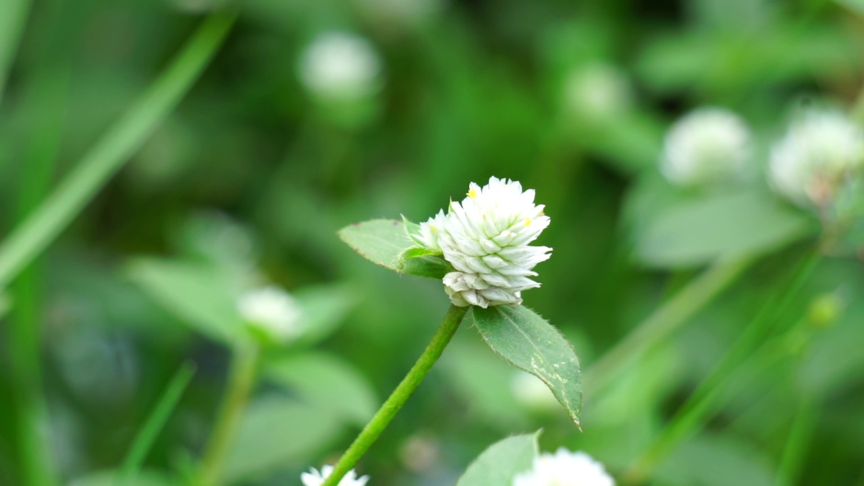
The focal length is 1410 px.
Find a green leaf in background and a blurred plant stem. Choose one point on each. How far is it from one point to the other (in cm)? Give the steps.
Green leaf in background: at (719, 228), depth ≈ 30.7 cm
Blurred plant stem: at (723, 372), depth ≈ 29.3 cm
Difference across the image ≈ 3.0 cm
Depth difference = 30.7 - 29.3 = 1.4 cm
Straight-line distance = √(difference across the image² + depth difference²) = √(3.0² + 1.4²) = 3.3 cm
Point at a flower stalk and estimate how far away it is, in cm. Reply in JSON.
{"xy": [399, 395], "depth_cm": 17.9}
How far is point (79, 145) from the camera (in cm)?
43.7
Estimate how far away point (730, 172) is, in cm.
37.7
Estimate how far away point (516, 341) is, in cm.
18.3
